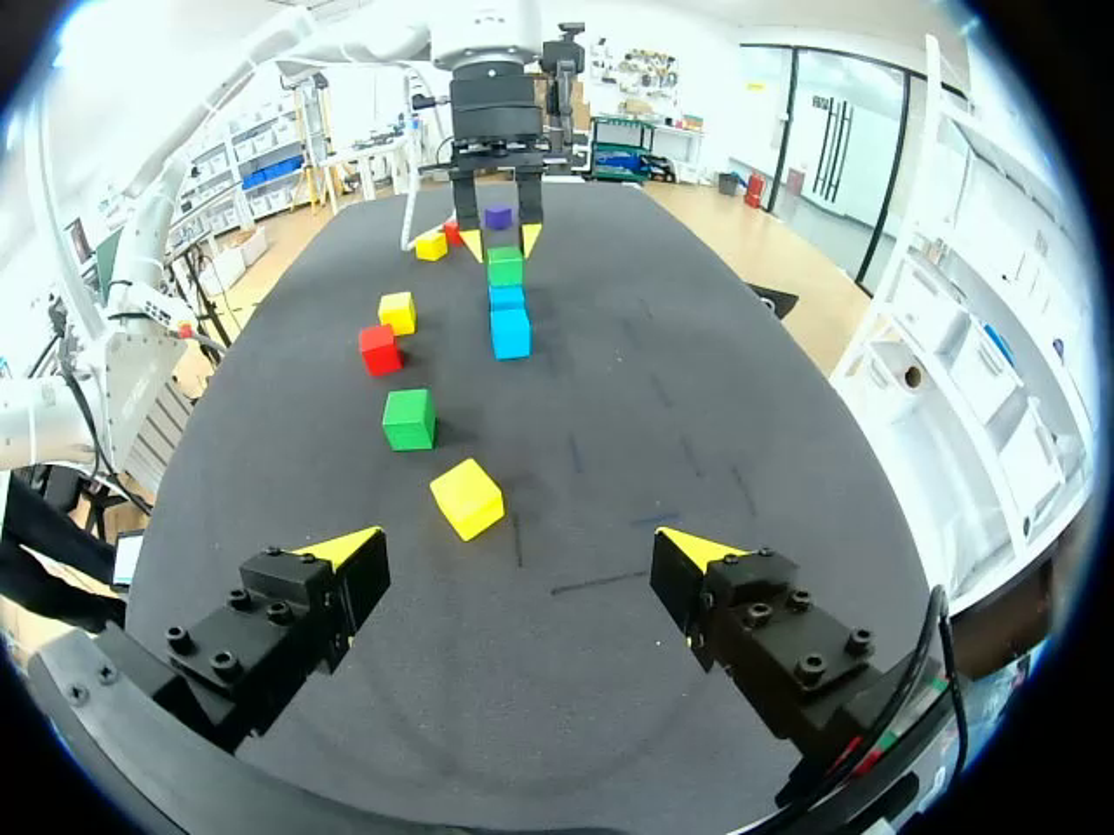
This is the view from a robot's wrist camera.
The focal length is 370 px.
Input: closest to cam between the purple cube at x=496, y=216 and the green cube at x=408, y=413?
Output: green cube
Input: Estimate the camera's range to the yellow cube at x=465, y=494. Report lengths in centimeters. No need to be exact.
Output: 19
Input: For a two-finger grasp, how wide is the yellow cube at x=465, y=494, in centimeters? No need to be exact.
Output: 3
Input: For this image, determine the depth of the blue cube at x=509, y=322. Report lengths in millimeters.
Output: 300
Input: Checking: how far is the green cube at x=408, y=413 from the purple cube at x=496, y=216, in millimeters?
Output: 396
